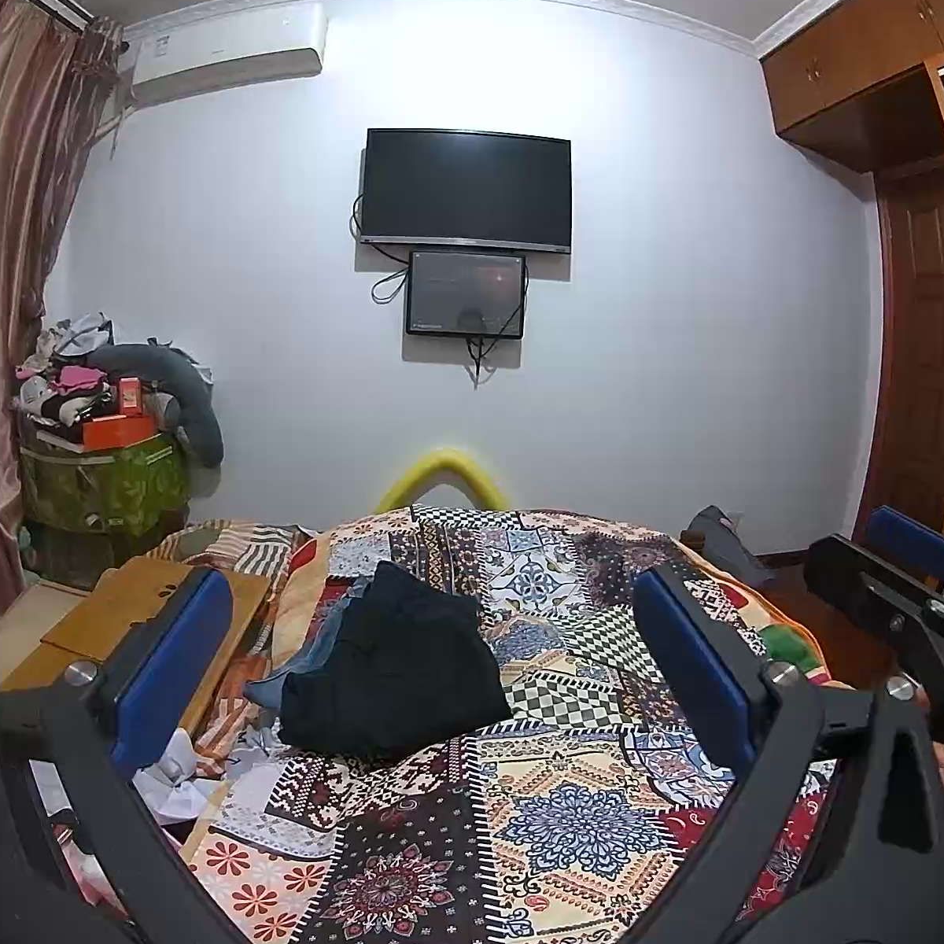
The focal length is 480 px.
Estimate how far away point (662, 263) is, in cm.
162.8
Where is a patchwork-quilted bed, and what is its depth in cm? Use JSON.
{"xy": [588, 816], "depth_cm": 29.6}
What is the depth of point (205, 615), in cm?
9.4
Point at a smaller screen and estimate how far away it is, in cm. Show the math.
Position in the image: (466, 294)
Edges: (408, 291), (523, 296)
Apparent span = sqrt((523 - 408)^2 + (296 - 291)^2) = 115 px
True span ≈ 39.3 cm
Distance from the camera = focal length * true span / apparent span = 480 * 39.3 / 115 = 164.0 cm
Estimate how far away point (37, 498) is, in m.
1.297
